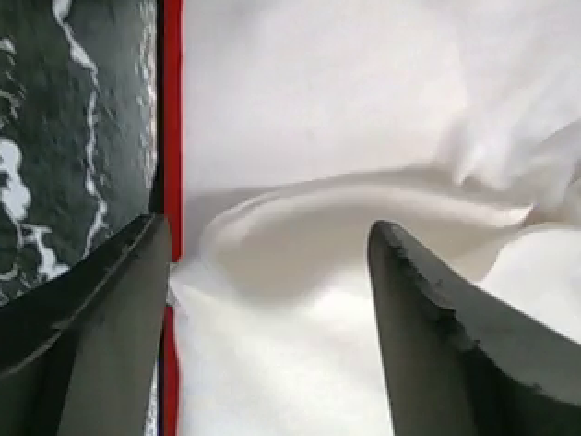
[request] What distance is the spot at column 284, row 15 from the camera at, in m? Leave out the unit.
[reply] 0.202
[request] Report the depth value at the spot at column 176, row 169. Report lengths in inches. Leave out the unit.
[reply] 8.6
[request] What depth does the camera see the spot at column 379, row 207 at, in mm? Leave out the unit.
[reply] 251
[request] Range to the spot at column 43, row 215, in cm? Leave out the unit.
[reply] 23.0
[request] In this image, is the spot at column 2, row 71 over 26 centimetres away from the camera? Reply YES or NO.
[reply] NO
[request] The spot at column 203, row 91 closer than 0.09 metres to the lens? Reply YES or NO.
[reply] NO
